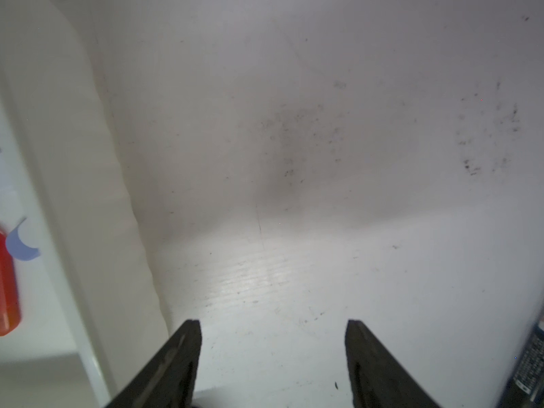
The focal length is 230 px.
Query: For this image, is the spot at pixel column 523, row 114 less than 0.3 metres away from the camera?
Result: yes
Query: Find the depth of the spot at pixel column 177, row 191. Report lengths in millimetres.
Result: Maybe 133 millimetres.
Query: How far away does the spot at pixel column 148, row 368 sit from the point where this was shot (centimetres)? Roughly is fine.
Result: Roughly 7 centimetres.
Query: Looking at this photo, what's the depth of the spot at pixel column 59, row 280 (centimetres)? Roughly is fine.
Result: I'd estimate 8 centimetres.
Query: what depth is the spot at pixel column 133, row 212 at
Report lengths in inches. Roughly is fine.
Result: Estimated at 5 inches.
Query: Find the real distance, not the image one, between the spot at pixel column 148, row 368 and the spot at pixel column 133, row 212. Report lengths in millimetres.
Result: My estimate is 89 millimetres.
